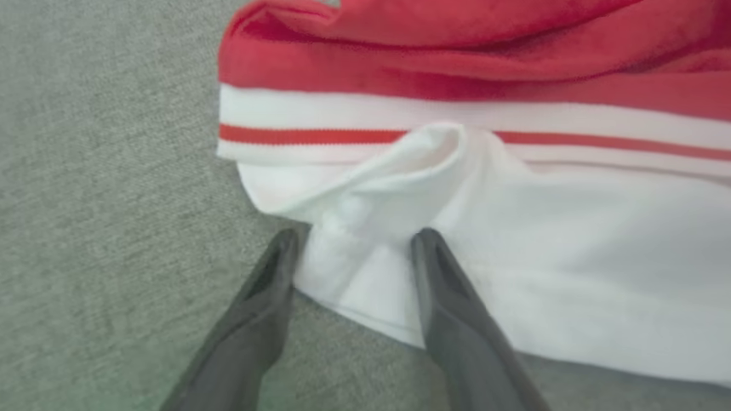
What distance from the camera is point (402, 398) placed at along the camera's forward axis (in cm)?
8.8

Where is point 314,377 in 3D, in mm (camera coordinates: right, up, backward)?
(-11, -39, -90)

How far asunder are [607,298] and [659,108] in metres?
0.057

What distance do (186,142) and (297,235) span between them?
4.4 centimetres

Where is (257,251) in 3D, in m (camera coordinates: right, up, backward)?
(-0.027, -0.012, -0.104)

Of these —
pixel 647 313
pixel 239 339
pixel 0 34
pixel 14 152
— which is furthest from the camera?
pixel 0 34

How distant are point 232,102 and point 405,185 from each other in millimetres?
53

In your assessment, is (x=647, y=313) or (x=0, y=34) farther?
(x=0, y=34)

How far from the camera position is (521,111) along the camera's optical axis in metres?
0.118

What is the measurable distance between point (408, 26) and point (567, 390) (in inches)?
3.78

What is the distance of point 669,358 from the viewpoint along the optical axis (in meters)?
0.093

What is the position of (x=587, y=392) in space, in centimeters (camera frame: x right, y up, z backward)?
(5.1, -4.3, -9.2)

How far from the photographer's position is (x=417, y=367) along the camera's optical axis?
9.2 centimetres

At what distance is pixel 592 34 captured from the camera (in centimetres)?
11.9

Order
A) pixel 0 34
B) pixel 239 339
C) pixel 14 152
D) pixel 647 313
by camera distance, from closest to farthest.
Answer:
pixel 239 339 < pixel 647 313 < pixel 14 152 < pixel 0 34

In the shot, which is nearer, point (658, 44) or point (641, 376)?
point (641, 376)

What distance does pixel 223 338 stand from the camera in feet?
0.245

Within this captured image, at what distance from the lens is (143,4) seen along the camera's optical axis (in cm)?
15.1

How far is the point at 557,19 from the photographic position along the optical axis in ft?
0.384

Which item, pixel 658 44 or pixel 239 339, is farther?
pixel 658 44

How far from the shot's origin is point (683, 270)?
0.097 meters

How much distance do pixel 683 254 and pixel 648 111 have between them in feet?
0.137
